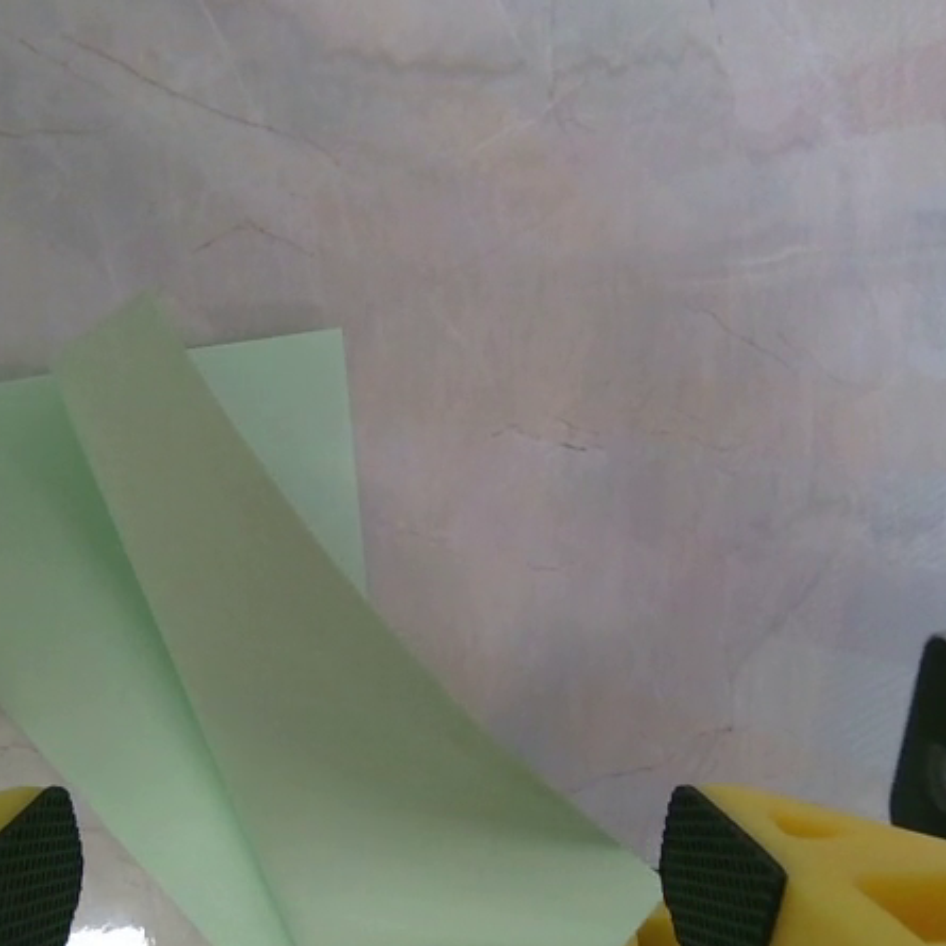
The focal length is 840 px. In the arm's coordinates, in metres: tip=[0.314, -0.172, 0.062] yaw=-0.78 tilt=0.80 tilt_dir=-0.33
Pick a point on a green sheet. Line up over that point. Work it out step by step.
Green sheet: at (343, 830)
Where the gripper would land: (159, 717)
Gap right in the picture: about 0.019 m
Gap up in the picture: about -0.018 m
Picture right, in the arm's axes = (cos(yaw), sin(yaw)) = (cos(-0.78), sin(-0.78)) = (0.711, -0.703)
Picture up, in the arm's axes = (-sin(yaw), cos(yaw)) = (0.703, 0.711)
Move = gap right * picture right + gap up * picture up = 0.019 * (0.711, -0.703) + (-0.018) * (0.703, 0.711) = (0.001, -0.026) m
New position = tip + move = (0.314, -0.172) + (0.001, -0.026) = (0.315, -0.198) m
Length of the move = sqrt(0.001^2 + (-0.026)^2) = 0.026 m
Lined up to begin with (within 0.02 m)? 0.026 >= 0.02, so no
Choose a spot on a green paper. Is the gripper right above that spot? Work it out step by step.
Green paper: at (541, 908)
Where the gripper would land: (159, 717)
Gap right in the picture: about 0.037 m
Gap up in the picture: about -0.028 m
Picture right, in the arm's axes = (cos(yaw), sin(yaw)) = (cos(-0.78), sin(-0.78)) = (0.711, -0.703)
Picture up, in the arm's axes = (-sin(yaw), cos(yaw)) = (0.703, 0.711)
Move = gap right * picture right + gap up * picture up = 0.037 * (0.711, -0.703) + (-0.028) * (0.703, 0.711) = (0.007, -0.046) m
New position = tip + move = (0.314, -0.172) + (0.007, -0.046) = (0.321, -0.218) m
Length of the move = sqrt(0.007^2 + (-0.046)^2) = 0.047 m
Lined up (within 0.02 m)? 0.047 >= 0.02, so no
